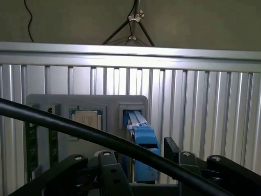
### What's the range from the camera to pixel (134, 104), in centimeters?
About 27.0 cm.

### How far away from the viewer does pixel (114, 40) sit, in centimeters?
About 102.7 cm.

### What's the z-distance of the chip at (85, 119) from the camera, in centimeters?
About 26.0 cm.

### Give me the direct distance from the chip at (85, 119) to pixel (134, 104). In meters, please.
About 0.082 m.

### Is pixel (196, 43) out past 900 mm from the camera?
Yes.

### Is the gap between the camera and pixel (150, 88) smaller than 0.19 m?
No.

